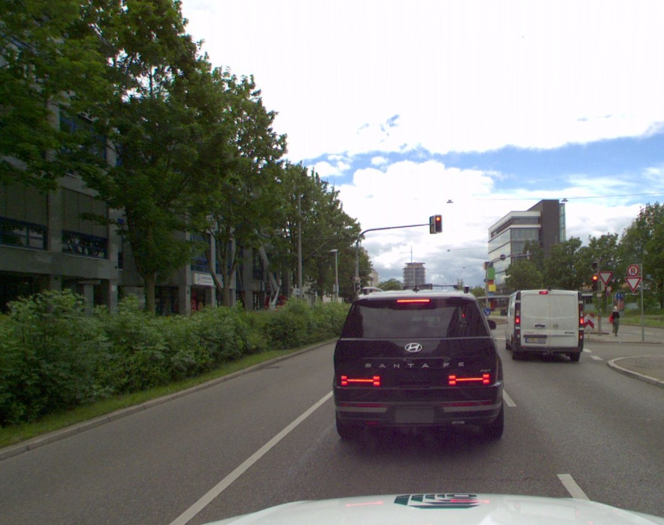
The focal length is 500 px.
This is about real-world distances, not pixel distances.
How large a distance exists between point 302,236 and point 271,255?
7481mm

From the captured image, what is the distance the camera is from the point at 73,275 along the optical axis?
2426 cm

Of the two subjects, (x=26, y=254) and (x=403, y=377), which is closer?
(x=403, y=377)

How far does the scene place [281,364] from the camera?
607 inches

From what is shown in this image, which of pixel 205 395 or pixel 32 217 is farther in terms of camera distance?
pixel 32 217

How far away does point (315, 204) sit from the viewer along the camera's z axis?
47304 millimetres

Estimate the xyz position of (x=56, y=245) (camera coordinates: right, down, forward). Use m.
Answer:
(-10.93, -0.58, 23.51)

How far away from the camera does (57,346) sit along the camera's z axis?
833 centimetres

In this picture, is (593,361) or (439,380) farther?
(593,361)

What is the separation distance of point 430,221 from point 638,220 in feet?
140

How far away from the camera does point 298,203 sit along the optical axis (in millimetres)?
42650

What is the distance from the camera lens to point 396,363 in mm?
4981

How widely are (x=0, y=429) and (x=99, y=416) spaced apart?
46.2 inches

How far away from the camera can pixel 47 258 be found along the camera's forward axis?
22.9 m

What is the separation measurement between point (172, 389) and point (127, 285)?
80.2ft

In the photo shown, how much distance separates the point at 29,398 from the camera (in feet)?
26.0

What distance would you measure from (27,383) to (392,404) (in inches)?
219

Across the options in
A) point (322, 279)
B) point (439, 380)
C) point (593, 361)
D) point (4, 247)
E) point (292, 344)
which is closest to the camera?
point (439, 380)

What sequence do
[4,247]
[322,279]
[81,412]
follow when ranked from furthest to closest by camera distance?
1. [322,279]
2. [4,247]
3. [81,412]

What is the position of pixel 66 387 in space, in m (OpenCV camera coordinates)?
(-3.80, 1.86, 8.27)

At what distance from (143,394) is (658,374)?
32.3ft

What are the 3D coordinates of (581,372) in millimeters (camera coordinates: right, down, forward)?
(5471, 2369, 10101)

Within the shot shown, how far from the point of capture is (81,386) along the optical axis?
8377mm
